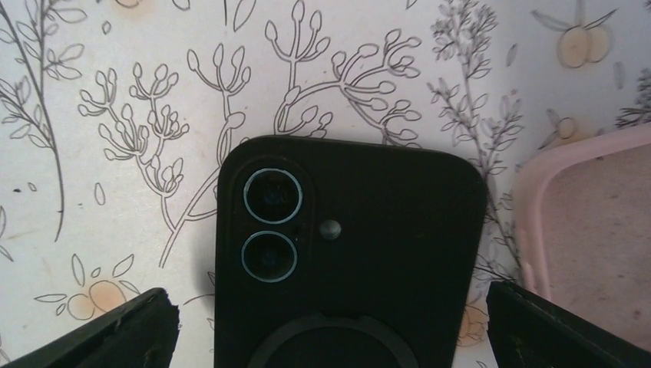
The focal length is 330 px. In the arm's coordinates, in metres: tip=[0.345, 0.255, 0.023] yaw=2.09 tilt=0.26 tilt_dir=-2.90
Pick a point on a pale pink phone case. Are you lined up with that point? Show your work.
Pale pink phone case: at (582, 192)
Going straight down, the gripper lands at: (333, 300)
Offset right in the picture ~ 0.076 m
Offset up in the picture ~ 0.029 m
Picture right, in the arm's axes = (cos(yaw), sin(yaw)) = (cos(2.09), sin(2.09)) = (-0.496, 0.868)
Picture up, in the arm's axes = (-sin(yaw), cos(yaw)) = (-0.868, -0.496)
Move = offset right * picture right + offset up * picture up = 0.076 * (-0.496, 0.868) + 0.029 * (-0.868, -0.496) = (-0.063, 0.052) m
New position = tip + move = (0.345, 0.255) + (-0.063, 0.052) = (0.282, 0.307) m
Distance to move = sqrt((-0.063)**2 + 0.052**2) = 0.082 m
Lined up (within 0.02 m)? 0.082 >= 0.02, so no
